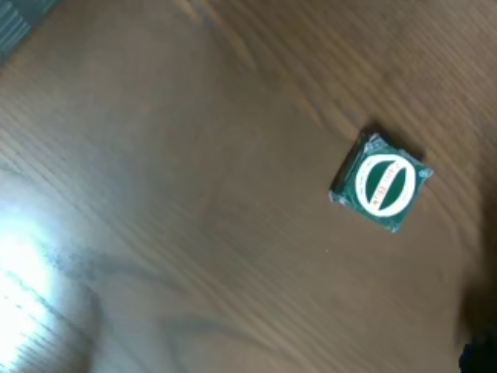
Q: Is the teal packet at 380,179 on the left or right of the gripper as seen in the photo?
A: My answer: right.
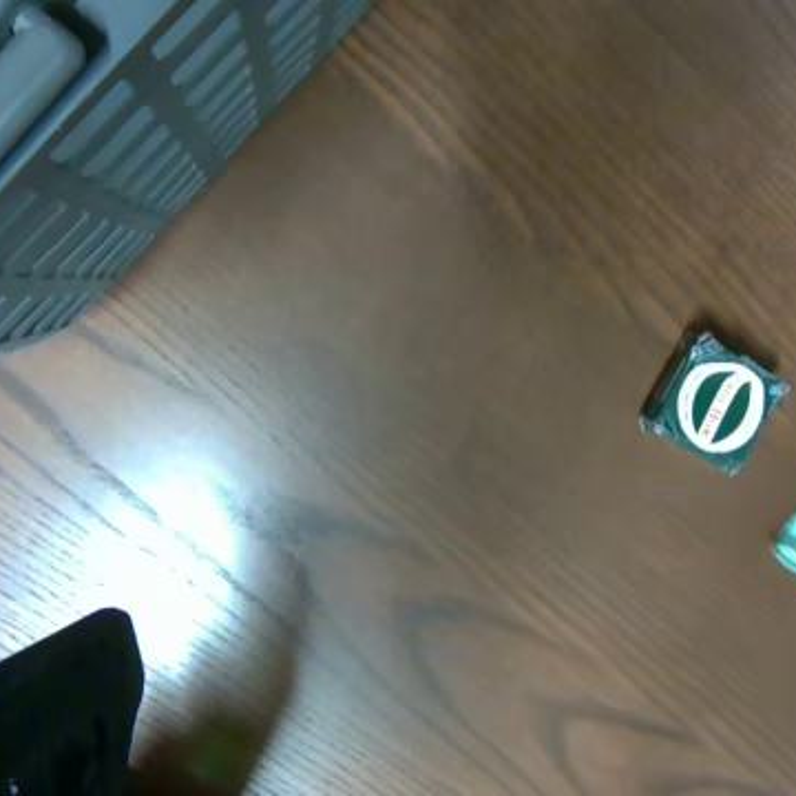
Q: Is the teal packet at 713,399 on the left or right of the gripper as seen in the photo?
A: My answer: right.
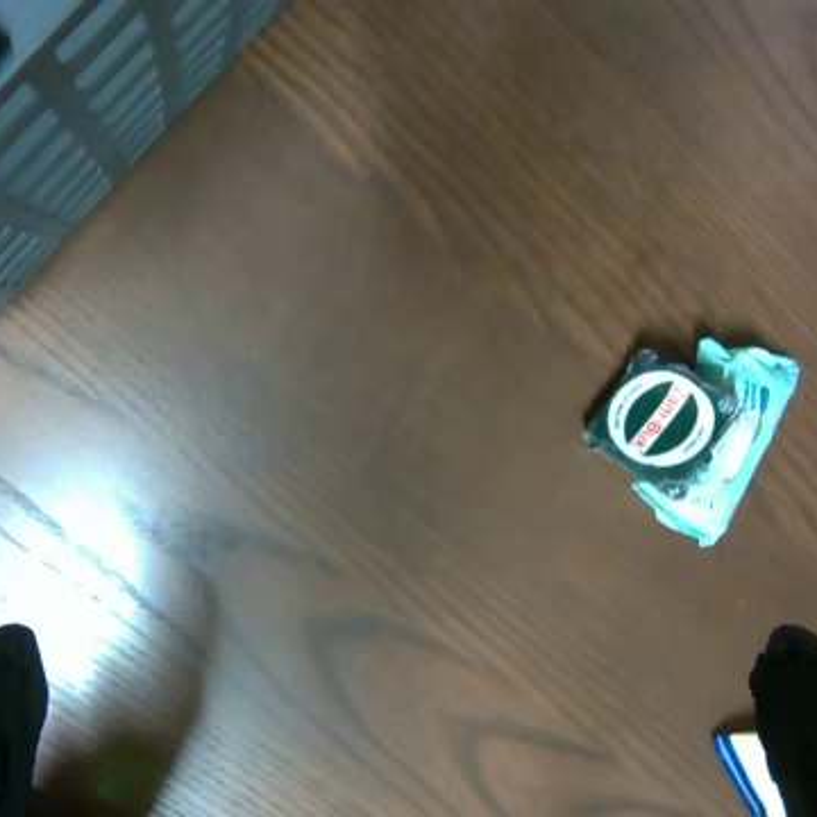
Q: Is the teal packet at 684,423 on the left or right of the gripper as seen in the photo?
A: My answer: right.
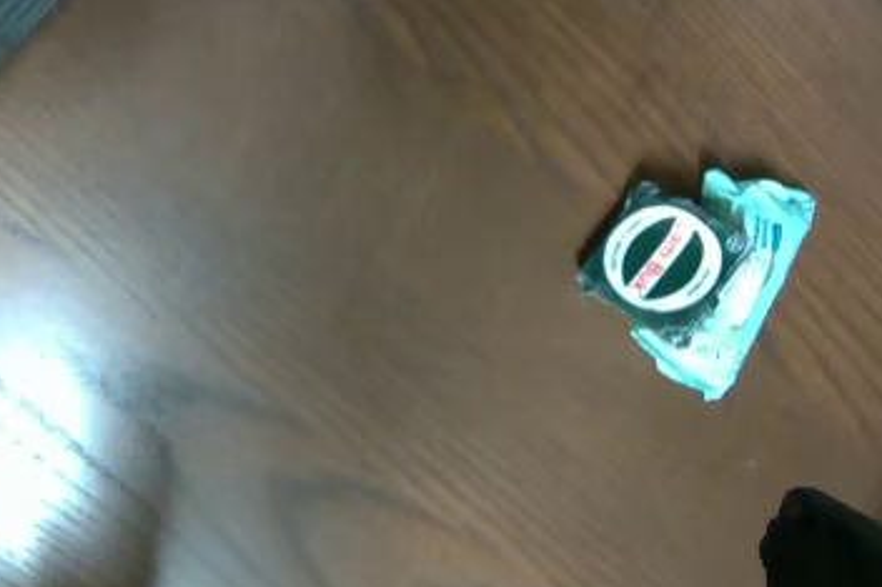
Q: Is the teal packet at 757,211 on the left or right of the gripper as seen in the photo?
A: My answer: right.
